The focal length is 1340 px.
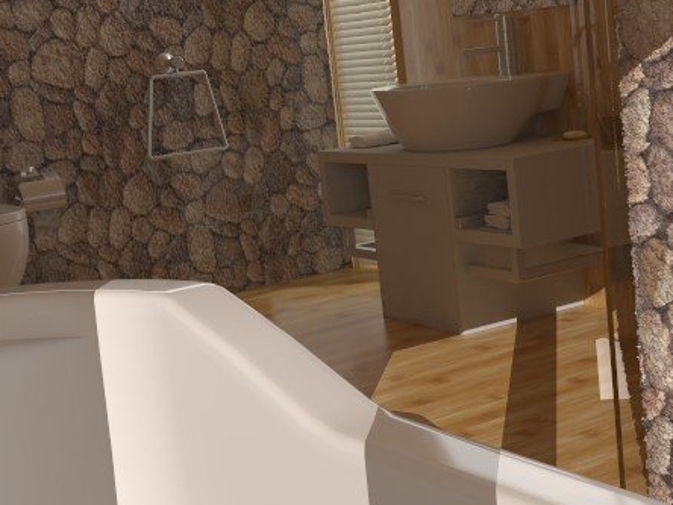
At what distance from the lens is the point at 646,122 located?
7.51 ft

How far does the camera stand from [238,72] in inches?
211

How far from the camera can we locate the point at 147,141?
200 inches

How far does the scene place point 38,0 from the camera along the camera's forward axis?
16.2 feet

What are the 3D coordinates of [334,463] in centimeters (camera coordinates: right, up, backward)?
(0, -20, -127)

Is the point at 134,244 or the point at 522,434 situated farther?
the point at 134,244

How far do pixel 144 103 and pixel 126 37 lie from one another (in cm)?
25

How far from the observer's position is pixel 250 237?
544cm

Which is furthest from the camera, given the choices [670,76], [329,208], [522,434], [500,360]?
[329,208]

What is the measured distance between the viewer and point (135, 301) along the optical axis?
1.60 metres

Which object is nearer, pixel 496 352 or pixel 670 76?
pixel 670 76

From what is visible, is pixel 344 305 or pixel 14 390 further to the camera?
pixel 344 305

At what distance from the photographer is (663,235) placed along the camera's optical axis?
90.6 inches

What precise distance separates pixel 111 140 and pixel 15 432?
3510 mm

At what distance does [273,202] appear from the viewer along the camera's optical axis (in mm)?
5479

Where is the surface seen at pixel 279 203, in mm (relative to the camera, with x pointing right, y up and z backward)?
(-228, 195, -5496)

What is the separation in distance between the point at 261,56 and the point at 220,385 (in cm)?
405

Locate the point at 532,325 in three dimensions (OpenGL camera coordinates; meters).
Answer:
(0.63, -0.23, -4.25)

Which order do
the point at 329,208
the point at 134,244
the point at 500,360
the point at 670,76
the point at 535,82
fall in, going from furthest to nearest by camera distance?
the point at 134,244, the point at 329,208, the point at 535,82, the point at 500,360, the point at 670,76

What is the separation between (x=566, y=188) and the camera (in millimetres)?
3964

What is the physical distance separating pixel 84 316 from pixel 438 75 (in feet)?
11.3

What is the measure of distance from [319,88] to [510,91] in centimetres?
153

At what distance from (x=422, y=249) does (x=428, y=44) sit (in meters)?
0.99
